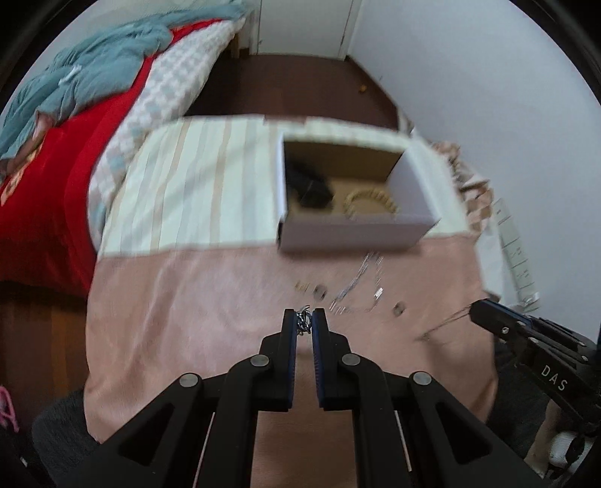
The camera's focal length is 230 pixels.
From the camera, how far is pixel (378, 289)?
26.3 cm
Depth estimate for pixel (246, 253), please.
25.8 cm
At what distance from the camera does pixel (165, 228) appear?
25.2 cm
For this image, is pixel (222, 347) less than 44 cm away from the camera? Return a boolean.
true
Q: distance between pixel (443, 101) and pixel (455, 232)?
98.5 cm
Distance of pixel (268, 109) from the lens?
108.6 cm
